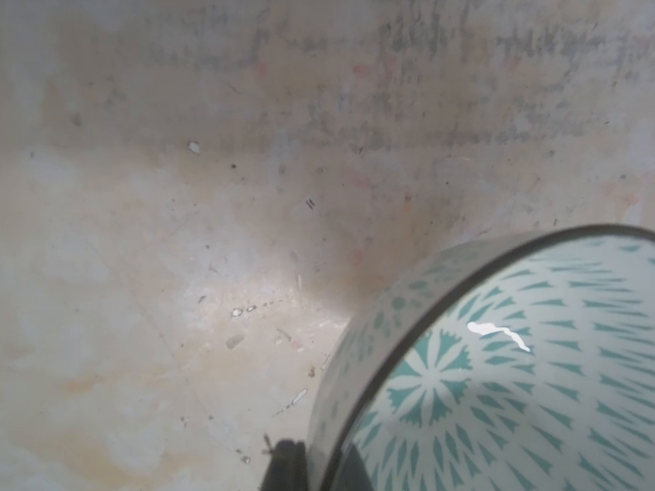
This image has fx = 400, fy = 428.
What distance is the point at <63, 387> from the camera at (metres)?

0.157 metres.

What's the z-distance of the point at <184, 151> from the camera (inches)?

5.1 inches.

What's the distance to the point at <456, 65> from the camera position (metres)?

0.139 metres.

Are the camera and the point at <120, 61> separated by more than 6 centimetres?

Yes.

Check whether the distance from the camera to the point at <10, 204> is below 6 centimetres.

No.

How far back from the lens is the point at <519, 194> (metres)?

0.165 metres.

